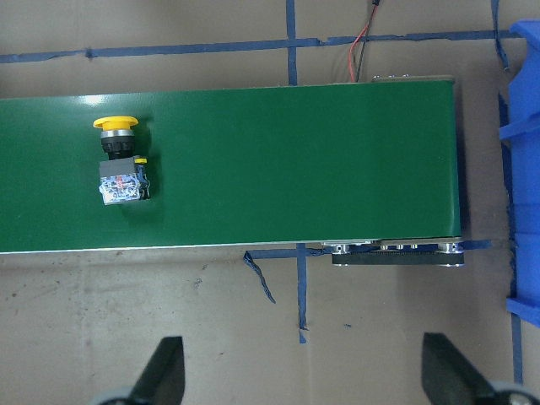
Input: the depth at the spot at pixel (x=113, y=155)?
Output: around 0.367 meters
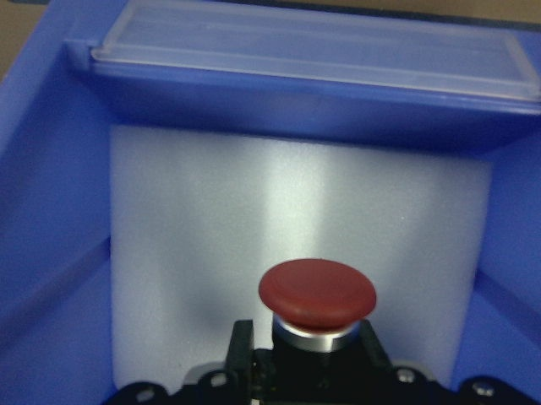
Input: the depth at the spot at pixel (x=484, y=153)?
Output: around 0.177 meters
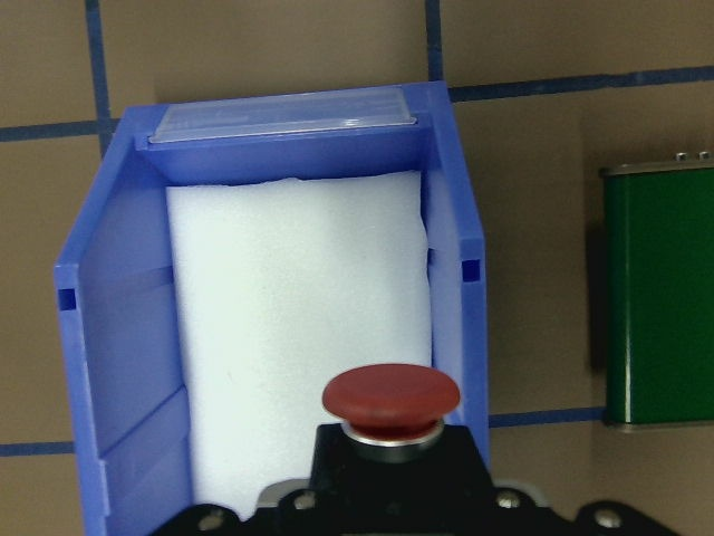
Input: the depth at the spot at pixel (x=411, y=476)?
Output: around 0.127 meters
